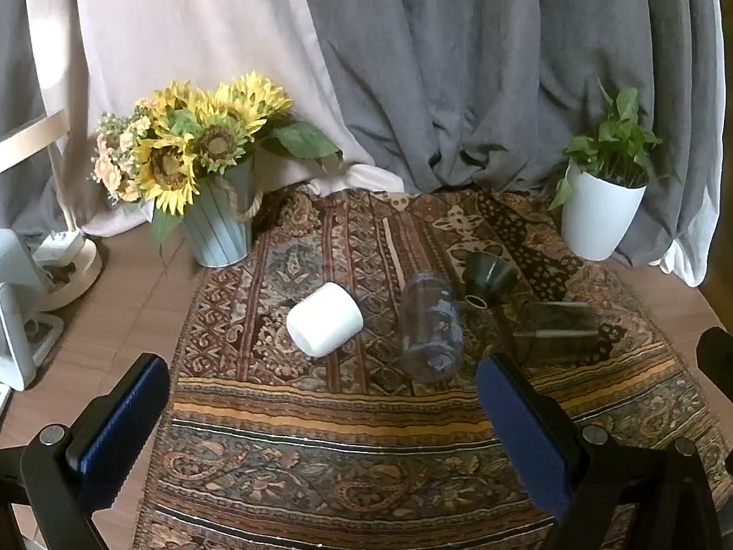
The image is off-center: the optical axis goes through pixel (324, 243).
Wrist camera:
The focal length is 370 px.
where is the white cup relative to the camera? answer as x, y, z in mm, using x right, y up, z backward.

3, -73, -391

